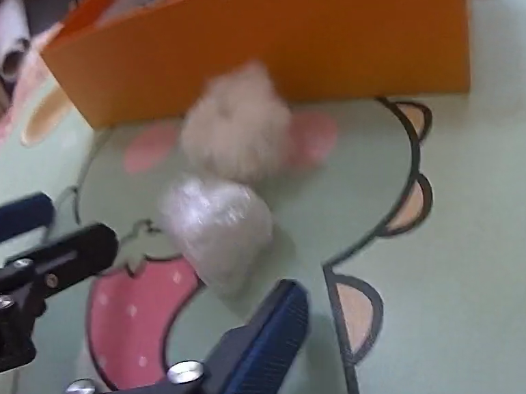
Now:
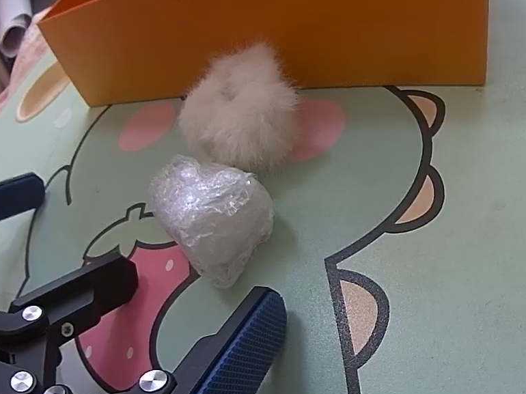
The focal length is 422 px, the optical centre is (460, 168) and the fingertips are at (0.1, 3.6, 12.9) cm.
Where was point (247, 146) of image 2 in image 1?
[246, 161]
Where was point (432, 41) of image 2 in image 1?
[415, 55]
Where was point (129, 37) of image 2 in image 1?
[128, 62]
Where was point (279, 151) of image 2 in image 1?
[275, 165]
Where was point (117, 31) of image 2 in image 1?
[115, 55]
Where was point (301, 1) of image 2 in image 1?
[288, 25]
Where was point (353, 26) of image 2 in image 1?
[339, 45]
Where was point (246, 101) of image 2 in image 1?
[243, 119]
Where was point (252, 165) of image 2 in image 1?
[251, 179]
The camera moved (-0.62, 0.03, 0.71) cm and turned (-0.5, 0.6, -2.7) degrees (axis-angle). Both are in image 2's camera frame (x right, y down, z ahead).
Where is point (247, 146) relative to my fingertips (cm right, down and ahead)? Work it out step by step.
In image 1: (246, 161)
Lens distortion: too large to triangulate
Estimated depth ~ 12.3 cm
Right of the camera ~ -6.8 cm
Down from the camera ~ -0.7 cm
Offset = (right, down, depth) - fingertips = (-6.8, -0.7, 12.3) - (0.1, 3.6, 12.9) = (-6.9, -4.3, -0.6) cm
Would closing now pinch that exact spot? no
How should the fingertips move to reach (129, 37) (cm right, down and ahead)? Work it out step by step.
In image 1: (128, 62)
Lens distortion: too large to triangulate
Estimated depth ~ 14.2 cm
Right of the camera ~ -15.2 cm
Down from the camera ~ -6.0 cm
Offset = (right, down, depth) - fingertips = (-15.2, -6.0, 14.2) - (0.1, 3.6, 12.9) = (-15.3, -9.6, 1.3) cm
Would closing now pinch that exact spot? no
